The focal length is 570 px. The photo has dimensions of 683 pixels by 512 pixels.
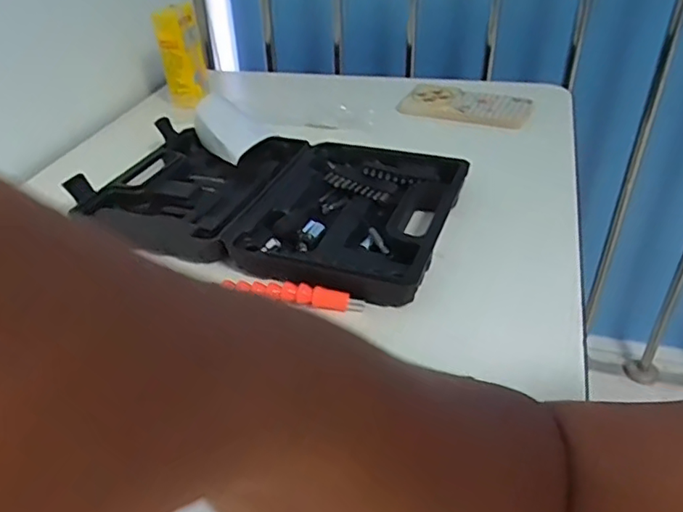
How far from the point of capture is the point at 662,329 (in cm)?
125.8

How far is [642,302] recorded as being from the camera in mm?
1238

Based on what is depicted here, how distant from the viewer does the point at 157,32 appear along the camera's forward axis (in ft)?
2.59

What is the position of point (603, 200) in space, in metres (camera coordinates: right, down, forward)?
(0.501, -0.107, 1.131)

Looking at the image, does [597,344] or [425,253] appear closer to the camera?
[425,253]

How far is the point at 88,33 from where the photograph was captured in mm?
1247

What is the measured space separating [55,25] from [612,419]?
4.519 feet

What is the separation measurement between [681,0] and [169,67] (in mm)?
640

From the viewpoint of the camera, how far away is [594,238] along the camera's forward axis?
1.18 metres

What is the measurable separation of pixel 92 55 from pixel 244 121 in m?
0.85

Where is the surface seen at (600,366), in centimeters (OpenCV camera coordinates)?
(55.4, 23.7, 126.5)

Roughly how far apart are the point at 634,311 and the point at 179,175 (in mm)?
1036

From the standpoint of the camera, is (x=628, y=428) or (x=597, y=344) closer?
(x=628, y=428)

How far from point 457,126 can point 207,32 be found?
0.53 metres

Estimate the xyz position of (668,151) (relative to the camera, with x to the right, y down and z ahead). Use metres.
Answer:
(0.537, -0.172, 0.979)

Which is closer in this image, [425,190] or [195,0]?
[425,190]

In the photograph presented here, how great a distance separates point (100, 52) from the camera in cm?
128.3

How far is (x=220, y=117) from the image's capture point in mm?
648

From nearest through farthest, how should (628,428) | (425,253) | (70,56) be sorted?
1. (628,428)
2. (425,253)
3. (70,56)

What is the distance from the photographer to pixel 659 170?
1.02 m

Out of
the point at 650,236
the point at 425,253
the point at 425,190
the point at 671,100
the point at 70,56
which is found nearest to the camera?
the point at 425,253

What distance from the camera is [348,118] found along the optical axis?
2.484 ft

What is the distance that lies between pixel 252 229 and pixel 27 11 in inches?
42.82
